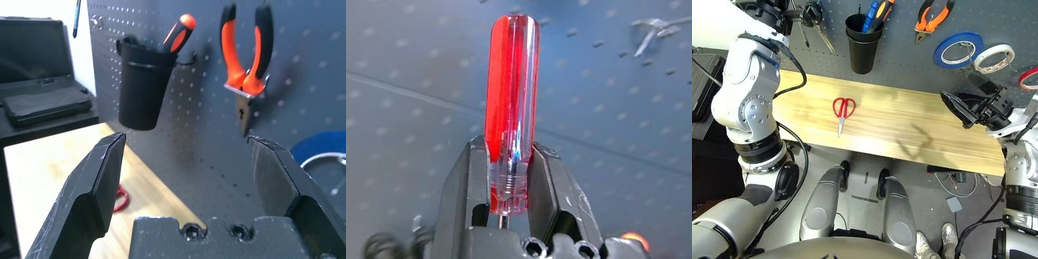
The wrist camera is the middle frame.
Tell me how wide the slim red-handled screwdriver at (511, 106) is. Report lengths in inches. 0.9 inches
Quick question, how long is the slim red-handled screwdriver at (511, 106) (inches)? 3.5 inches
What's the camera's distance to the slim red-handled screwdriver at (511, 106) (inches)? 4.5 inches
